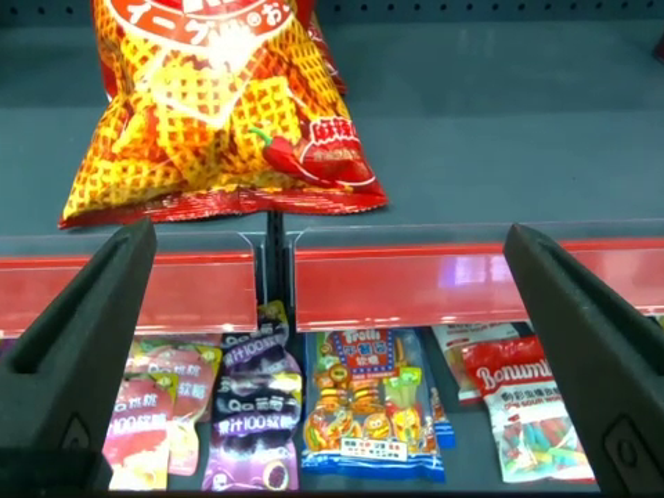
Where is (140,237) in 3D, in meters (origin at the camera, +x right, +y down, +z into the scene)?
(-0.049, -0.003, 0.114)

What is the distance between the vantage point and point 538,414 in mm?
527

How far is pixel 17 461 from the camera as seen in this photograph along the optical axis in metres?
0.058

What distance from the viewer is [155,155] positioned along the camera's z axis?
179 millimetres

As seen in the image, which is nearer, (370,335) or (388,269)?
(388,269)

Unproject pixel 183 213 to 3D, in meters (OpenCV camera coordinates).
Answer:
(-0.066, -0.016, 0.200)

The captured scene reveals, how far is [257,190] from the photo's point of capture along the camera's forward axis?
0.205 m

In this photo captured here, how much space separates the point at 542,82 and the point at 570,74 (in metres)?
0.029

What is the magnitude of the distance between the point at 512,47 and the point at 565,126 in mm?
121

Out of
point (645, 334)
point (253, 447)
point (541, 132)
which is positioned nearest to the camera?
point (645, 334)

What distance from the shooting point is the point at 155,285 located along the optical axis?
0.643ft

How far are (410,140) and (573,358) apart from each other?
0.188 meters

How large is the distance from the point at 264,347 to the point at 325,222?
391 mm

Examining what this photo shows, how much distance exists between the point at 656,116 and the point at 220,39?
0.276 meters

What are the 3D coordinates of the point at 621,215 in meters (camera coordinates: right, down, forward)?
(0.136, -0.016, 0.226)

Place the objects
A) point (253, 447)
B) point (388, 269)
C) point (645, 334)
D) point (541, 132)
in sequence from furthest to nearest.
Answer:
point (253, 447) → point (541, 132) → point (388, 269) → point (645, 334)

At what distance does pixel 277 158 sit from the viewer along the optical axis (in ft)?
0.629

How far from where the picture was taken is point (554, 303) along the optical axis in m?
0.106

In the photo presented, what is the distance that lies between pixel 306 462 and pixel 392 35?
0.418m

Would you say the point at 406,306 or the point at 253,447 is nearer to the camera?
the point at 406,306

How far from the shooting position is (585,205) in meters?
0.230

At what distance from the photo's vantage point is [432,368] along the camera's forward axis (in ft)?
1.899

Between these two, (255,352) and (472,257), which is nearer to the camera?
(472,257)
